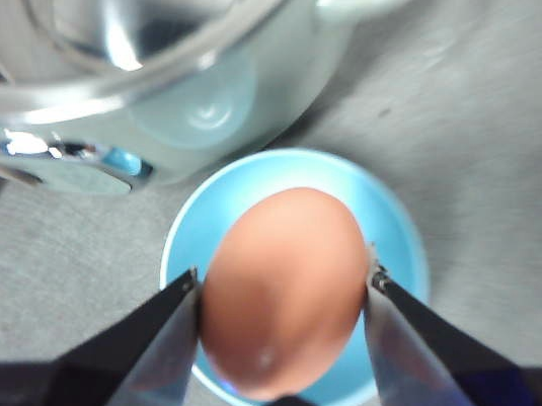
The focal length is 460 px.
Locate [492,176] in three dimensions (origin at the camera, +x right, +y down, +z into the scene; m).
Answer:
(0.129, -0.015, 0.263)

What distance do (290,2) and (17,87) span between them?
9.6 centimetres

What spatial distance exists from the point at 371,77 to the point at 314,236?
0.190 m

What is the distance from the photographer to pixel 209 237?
241 millimetres

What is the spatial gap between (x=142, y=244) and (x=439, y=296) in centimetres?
17.5

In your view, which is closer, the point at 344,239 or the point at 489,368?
the point at 489,368

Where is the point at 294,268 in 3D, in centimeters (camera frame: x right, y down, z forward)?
(0.6, 1.6, 11.0)

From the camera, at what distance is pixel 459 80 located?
271mm

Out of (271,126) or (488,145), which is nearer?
(271,126)

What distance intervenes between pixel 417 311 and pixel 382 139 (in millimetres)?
182

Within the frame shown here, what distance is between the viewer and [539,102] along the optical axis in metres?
0.265

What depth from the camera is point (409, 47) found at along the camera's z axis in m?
0.277

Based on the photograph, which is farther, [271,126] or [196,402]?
[196,402]

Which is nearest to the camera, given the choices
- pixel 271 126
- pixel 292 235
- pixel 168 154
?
pixel 292 235

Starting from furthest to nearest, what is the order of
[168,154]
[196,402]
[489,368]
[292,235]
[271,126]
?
[196,402] > [271,126] > [168,154] > [292,235] > [489,368]

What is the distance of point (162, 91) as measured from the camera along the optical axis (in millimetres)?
149

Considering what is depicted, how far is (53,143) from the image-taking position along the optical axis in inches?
6.55

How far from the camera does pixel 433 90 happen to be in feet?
0.892

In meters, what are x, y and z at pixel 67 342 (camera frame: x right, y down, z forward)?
(-0.119, 0.081, 0.273)

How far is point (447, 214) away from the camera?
26.3 centimetres

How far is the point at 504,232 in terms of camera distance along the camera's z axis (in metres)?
0.259

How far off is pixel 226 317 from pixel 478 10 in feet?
0.851

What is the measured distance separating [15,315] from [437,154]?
0.267m
